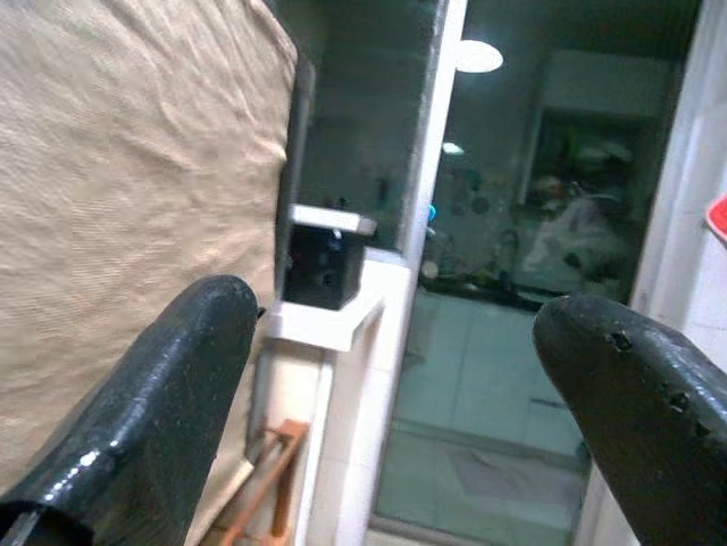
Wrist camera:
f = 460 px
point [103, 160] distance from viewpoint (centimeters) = 24.9
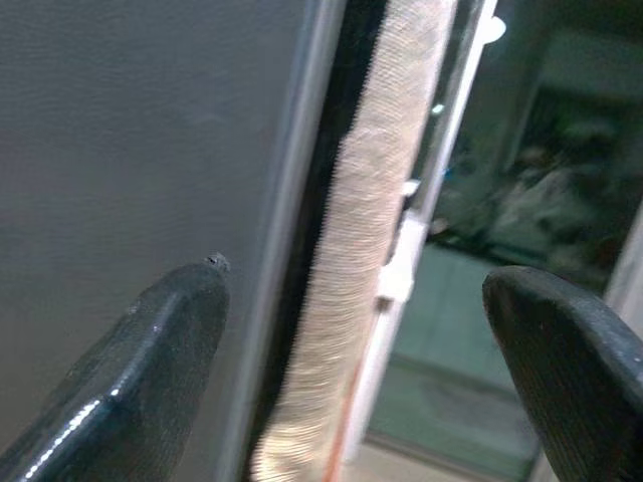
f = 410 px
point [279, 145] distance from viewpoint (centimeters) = 14.5
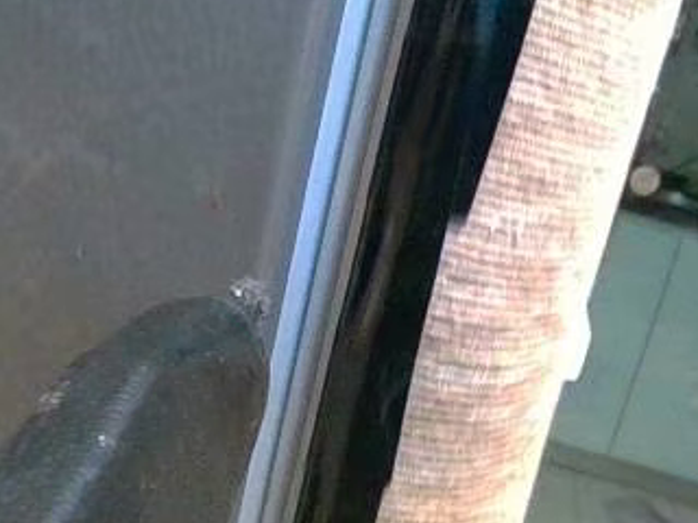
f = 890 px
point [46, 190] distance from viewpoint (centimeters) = 11.3
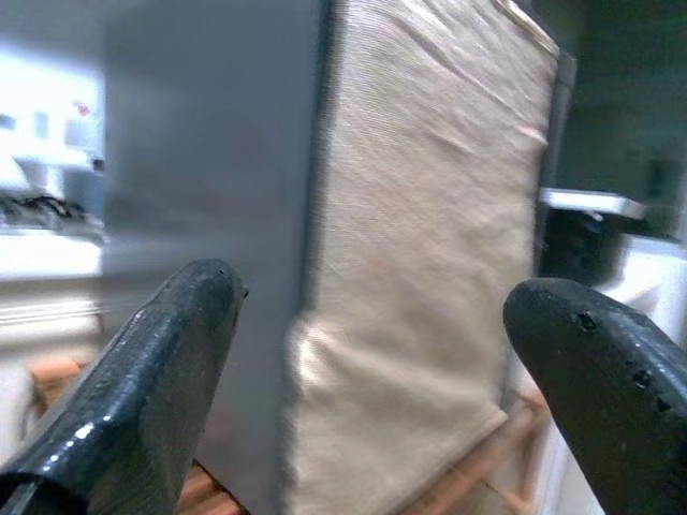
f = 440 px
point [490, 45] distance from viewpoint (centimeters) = 43.5
